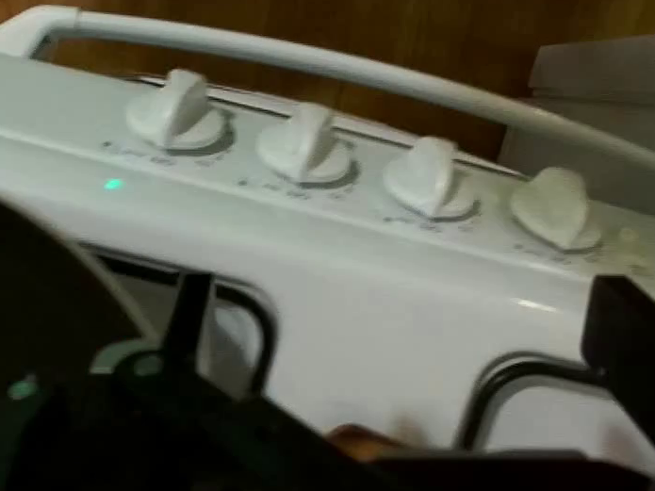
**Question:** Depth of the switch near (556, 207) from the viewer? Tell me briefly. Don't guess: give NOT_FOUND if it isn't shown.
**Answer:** It's roughly 14.6 inches from the lens.

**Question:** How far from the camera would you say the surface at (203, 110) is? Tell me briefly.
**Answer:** About 14.1 inches.

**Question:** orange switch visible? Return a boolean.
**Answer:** False

